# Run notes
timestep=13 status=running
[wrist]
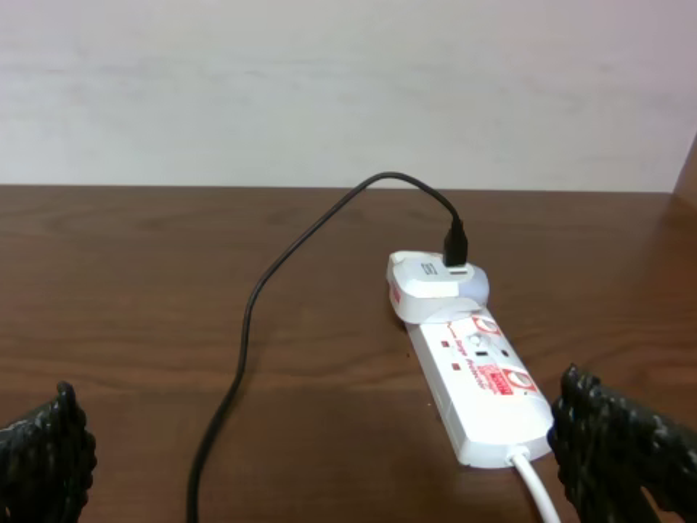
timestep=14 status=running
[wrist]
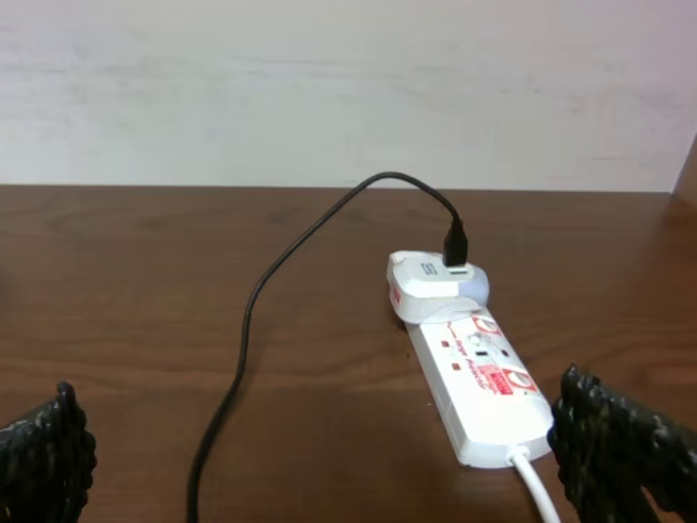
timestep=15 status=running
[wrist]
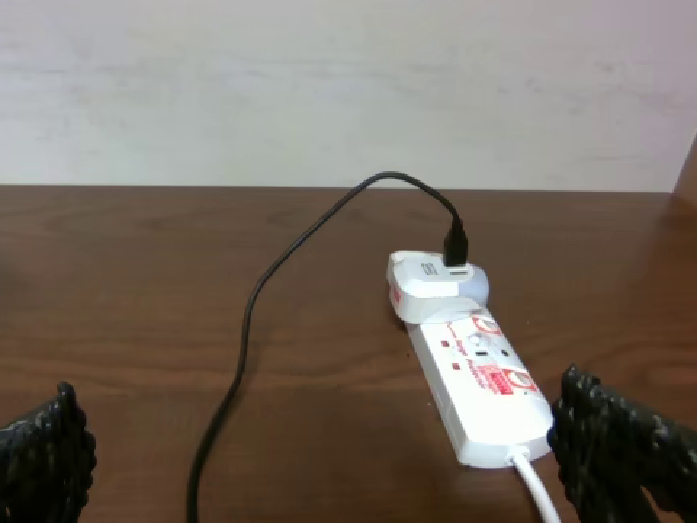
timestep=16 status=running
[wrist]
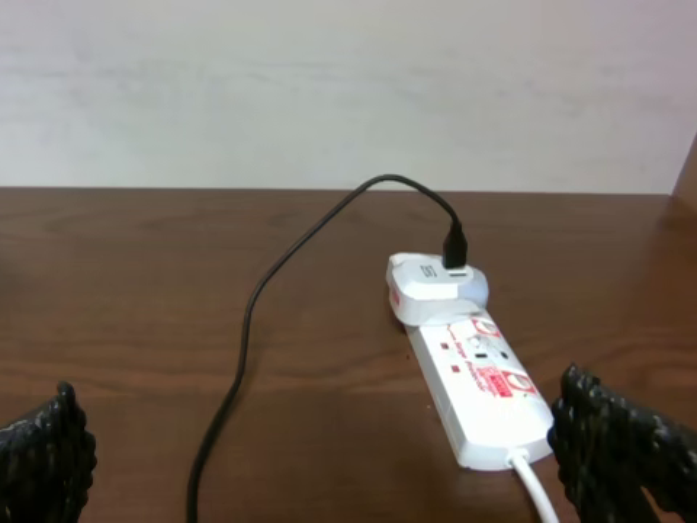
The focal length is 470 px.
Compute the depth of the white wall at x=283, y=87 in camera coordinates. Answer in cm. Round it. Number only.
55
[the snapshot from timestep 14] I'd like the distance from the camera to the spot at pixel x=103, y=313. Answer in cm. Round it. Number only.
37
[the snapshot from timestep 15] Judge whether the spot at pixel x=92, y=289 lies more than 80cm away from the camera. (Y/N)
N.
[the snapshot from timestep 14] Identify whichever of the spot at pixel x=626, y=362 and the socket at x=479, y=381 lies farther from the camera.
spot at pixel x=626, y=362
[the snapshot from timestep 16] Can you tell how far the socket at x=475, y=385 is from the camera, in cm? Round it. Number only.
30
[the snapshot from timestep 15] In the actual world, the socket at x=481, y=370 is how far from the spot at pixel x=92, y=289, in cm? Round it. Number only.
32
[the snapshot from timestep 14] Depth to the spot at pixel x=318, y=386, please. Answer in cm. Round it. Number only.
32
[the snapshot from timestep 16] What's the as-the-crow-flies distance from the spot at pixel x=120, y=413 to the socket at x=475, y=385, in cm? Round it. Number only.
23
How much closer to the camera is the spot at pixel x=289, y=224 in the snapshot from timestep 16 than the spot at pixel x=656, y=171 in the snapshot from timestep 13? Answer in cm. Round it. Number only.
15
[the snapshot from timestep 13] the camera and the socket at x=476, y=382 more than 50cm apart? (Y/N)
N.
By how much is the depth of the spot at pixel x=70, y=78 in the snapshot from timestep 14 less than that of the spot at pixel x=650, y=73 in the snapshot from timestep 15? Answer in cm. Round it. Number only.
9
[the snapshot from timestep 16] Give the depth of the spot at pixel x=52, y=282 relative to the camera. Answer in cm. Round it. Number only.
40
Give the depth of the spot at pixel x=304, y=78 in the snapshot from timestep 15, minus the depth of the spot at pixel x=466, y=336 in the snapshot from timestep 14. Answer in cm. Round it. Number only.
21
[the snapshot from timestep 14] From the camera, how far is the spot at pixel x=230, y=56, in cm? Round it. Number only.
52
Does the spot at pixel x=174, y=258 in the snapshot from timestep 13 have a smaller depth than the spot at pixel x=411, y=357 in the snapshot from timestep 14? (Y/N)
N.
